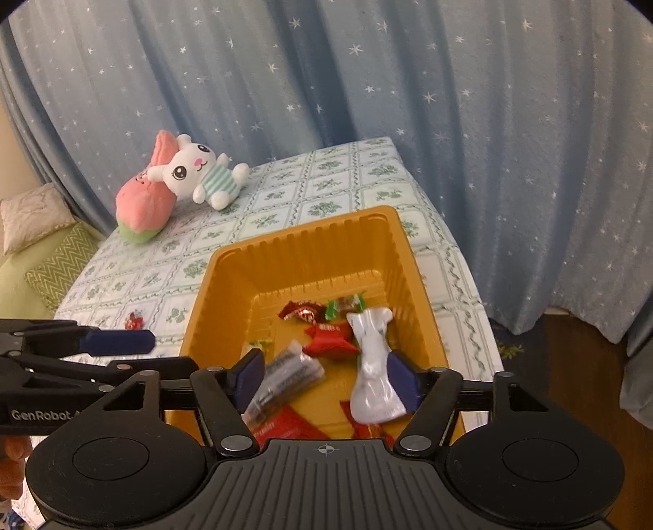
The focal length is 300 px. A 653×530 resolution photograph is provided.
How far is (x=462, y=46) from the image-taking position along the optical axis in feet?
1.492

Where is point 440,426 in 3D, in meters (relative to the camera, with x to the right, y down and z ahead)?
(0.027, 0.034, 0.063)

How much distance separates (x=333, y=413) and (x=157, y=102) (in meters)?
1.013

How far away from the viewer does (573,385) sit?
763 millimetres

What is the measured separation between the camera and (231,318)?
321 mm

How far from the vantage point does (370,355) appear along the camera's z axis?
9.21 inches

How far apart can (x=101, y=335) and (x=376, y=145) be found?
0.616 metres

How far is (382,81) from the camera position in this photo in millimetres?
571

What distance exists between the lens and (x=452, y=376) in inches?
3.43

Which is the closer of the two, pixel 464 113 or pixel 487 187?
pixel 464 113

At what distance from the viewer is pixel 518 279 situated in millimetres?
810

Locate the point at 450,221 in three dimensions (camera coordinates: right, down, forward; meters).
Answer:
(0.363, -0.175, 0.826)

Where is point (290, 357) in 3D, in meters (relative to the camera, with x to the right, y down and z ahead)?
(-0.031, 0.067, 0.265)

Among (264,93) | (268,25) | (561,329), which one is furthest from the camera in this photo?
(561,329)

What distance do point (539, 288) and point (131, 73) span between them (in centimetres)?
147.0

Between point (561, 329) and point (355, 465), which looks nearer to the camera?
point (355, 465)

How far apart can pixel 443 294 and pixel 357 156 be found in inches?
15.86

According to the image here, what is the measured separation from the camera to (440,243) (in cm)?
34.4

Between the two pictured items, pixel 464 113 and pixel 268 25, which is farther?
pixel 464 113

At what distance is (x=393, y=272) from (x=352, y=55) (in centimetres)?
56.6

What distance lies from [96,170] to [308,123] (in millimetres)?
1106

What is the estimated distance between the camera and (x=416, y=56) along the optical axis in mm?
525

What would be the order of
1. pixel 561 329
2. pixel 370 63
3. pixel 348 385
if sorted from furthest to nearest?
pixel 561 329, pixel 370 63, pixel 348 385
